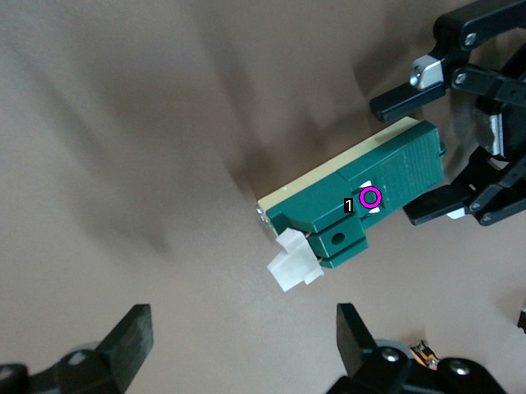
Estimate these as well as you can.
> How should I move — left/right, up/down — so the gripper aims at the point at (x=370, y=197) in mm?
Go 77mm to the right and 56mm up.
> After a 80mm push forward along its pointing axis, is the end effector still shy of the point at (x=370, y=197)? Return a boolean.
false
